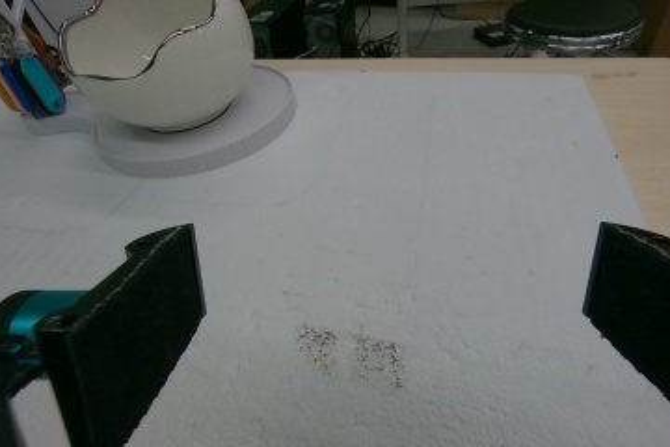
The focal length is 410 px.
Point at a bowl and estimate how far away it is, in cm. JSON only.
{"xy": [159, 53], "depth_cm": 25.0}
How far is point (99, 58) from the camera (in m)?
0.309
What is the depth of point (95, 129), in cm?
33.2
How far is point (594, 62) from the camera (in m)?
0.407
